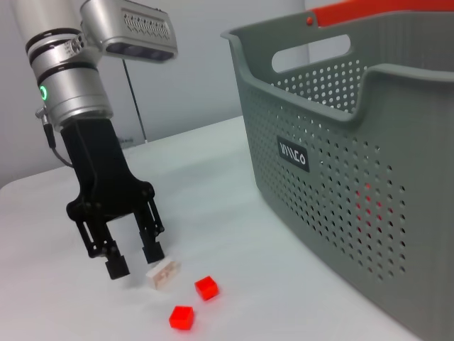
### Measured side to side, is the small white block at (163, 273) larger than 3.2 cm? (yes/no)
No.

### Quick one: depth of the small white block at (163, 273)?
Close to 43 cm.

